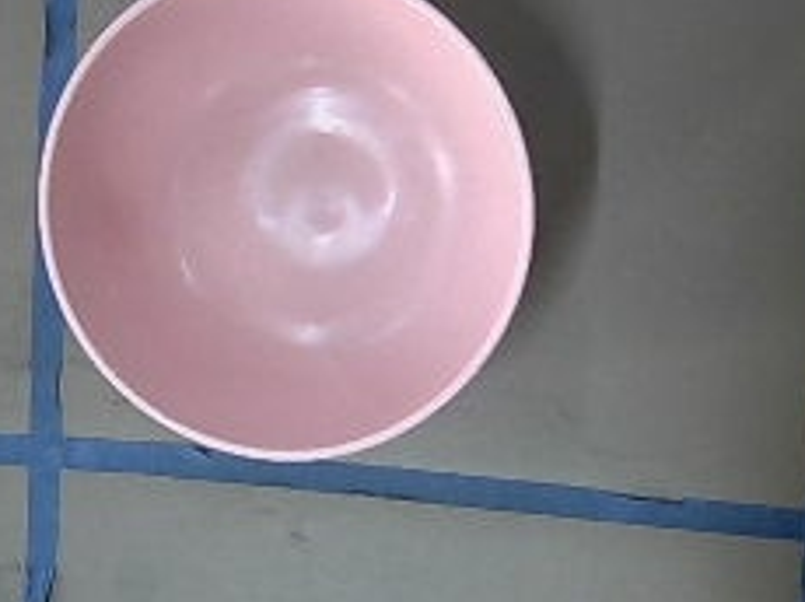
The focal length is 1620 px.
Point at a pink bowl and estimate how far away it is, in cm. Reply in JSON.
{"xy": [285, 176], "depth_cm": 47.6}
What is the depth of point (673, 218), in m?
0.47
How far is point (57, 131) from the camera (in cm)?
43.3
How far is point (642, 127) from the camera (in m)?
0.47
